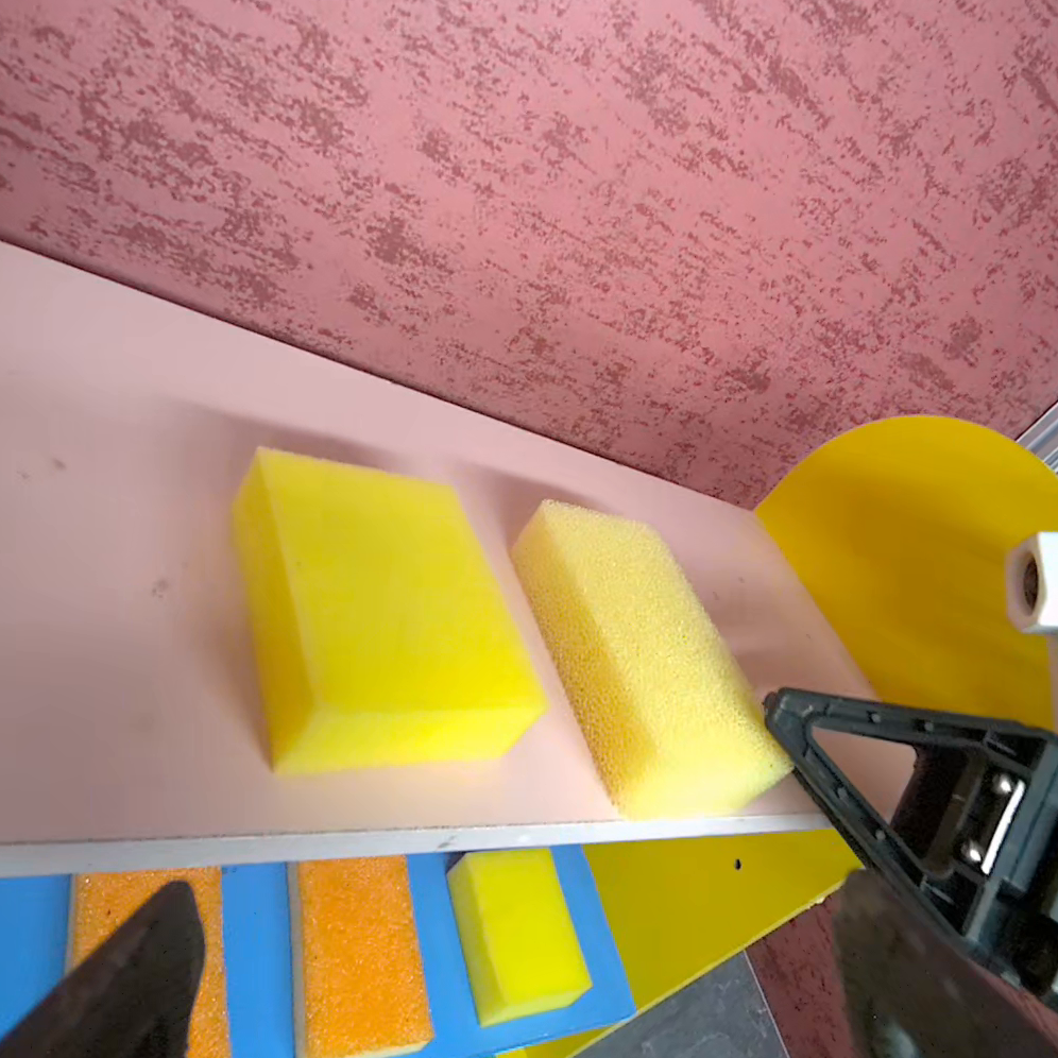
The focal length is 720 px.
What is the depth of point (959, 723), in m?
0.225
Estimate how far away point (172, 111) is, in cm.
32.4
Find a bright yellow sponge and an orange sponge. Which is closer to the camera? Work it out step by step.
Bright yellow sponge: at (522, 951), depth: about 44.0 cm
Orange sponge: at (359, 977), depth: about 38.8 cm
Compare the depths: 38.8 < 44.0
Answer: orange sponge
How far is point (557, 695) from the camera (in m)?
0.250
